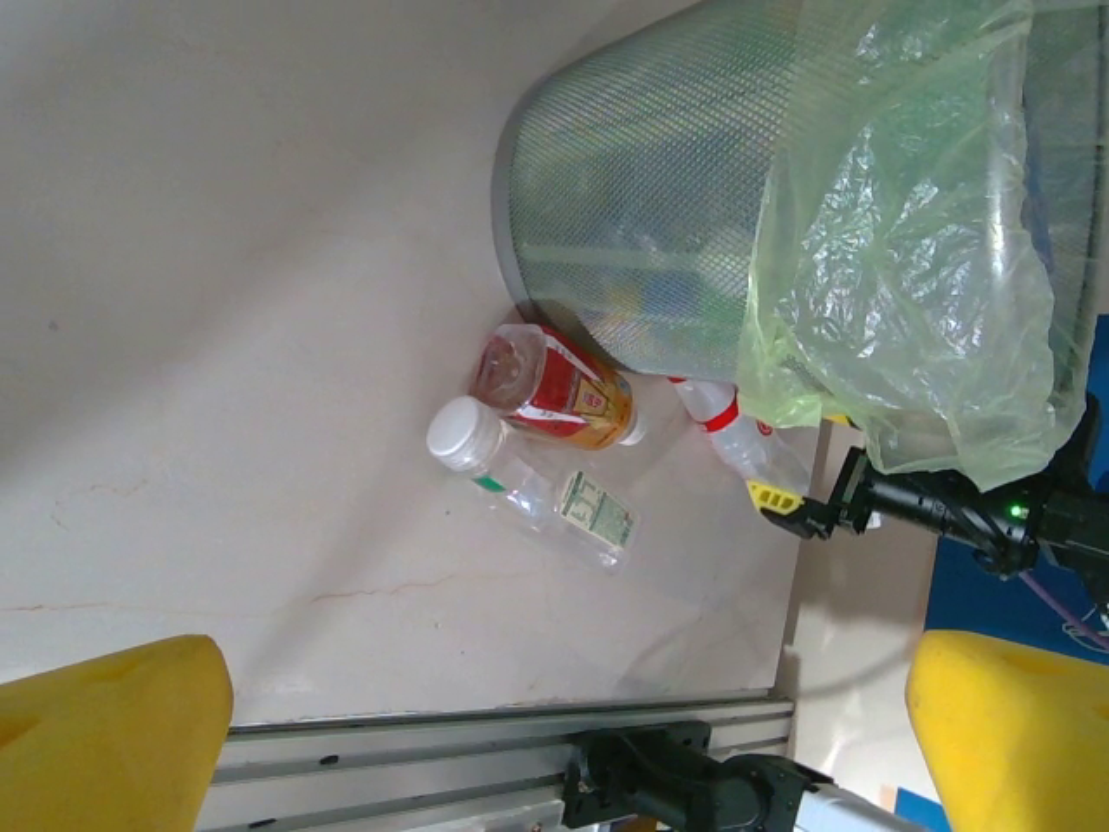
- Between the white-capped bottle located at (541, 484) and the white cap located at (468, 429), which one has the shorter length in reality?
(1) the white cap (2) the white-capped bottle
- 1
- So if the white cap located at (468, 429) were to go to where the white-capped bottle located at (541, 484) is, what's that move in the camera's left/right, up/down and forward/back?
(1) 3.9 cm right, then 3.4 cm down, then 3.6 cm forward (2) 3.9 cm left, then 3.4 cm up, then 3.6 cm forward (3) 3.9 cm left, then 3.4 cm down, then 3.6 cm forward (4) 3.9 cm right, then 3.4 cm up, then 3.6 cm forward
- 1
